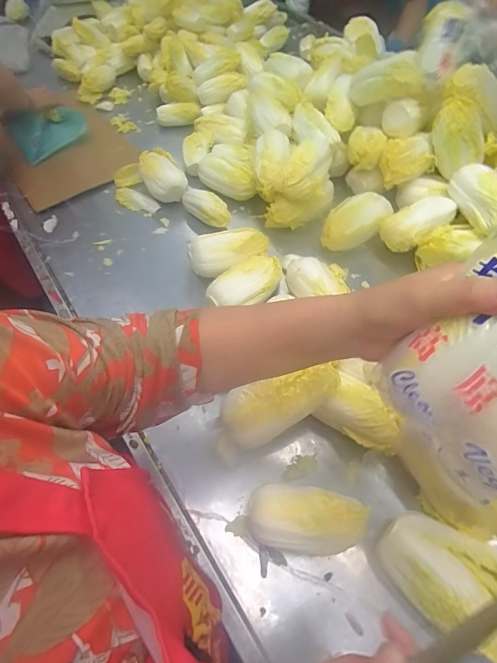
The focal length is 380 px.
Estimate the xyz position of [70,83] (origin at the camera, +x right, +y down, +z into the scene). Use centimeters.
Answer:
(-50.2, -70.0, 102.6)

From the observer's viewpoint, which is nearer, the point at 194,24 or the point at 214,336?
the point at 214,336

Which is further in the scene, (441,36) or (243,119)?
(243,119)

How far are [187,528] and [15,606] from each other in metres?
0.306

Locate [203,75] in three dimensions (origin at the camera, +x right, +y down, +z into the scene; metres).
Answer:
(-0.111, -0.632, 0.911)

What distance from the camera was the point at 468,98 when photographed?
2.121ft

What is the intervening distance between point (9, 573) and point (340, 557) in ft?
1.309

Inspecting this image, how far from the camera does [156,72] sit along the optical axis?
966mm

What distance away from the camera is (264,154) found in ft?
2.343

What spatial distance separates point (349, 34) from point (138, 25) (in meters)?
0.593

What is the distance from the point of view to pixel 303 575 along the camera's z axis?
46.4cm

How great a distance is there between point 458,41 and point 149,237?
2.106 feet

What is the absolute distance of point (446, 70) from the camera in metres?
0.659

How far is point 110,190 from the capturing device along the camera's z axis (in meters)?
0.801

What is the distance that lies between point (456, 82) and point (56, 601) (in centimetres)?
84.0

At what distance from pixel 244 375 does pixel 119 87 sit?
3.394ft

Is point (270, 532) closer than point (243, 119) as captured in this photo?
Yes

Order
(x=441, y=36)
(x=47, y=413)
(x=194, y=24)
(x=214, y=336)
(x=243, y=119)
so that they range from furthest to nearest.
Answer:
(x=194, y=24), (x=243, y=119), (x=441, y=36), (x=214, y=336), (x=47, y=413)

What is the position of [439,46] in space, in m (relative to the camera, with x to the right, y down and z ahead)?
(0.328, -0.493, 0.649)

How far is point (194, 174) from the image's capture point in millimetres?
816

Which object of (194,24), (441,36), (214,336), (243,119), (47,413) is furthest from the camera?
(194,24)

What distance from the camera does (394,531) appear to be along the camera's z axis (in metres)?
0.445

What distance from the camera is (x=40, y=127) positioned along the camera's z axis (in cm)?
84.2
